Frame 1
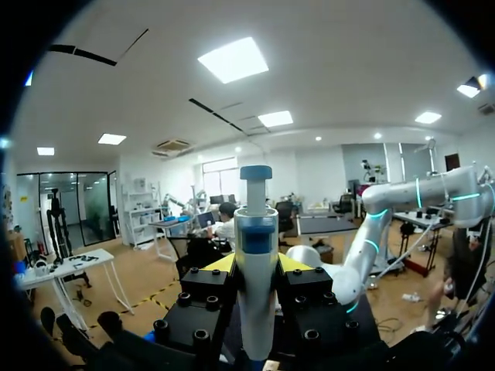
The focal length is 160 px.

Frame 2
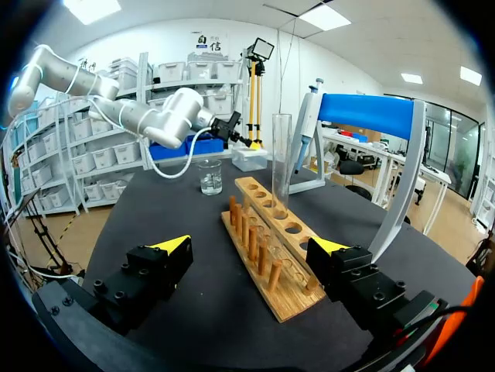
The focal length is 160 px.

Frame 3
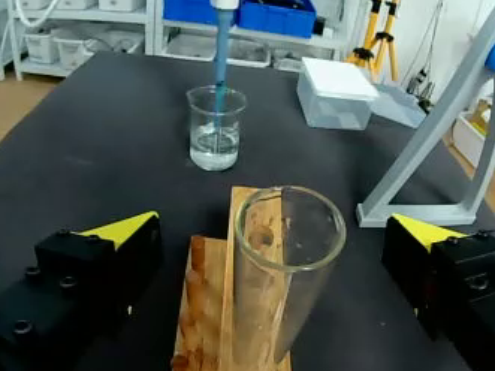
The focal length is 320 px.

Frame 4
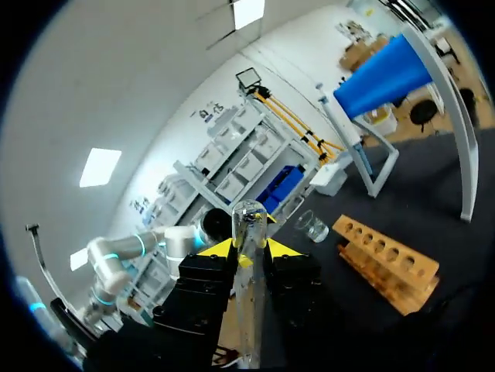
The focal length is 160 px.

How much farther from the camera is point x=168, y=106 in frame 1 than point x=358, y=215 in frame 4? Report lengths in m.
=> 1.64 m
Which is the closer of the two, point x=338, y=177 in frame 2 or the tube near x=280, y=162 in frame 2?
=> the tube near x=280, y=162 in frame 2
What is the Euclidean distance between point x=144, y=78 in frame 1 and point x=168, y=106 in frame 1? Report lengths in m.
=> approx. 0.78 m
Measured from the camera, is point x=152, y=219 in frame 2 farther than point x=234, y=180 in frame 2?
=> no
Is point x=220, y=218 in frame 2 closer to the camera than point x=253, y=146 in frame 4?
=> yes
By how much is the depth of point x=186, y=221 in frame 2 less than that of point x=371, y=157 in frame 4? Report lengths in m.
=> 0.13 m
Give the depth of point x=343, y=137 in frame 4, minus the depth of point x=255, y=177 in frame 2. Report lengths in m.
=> -0.21 m
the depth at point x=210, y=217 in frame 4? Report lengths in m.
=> approx. 0.36 m
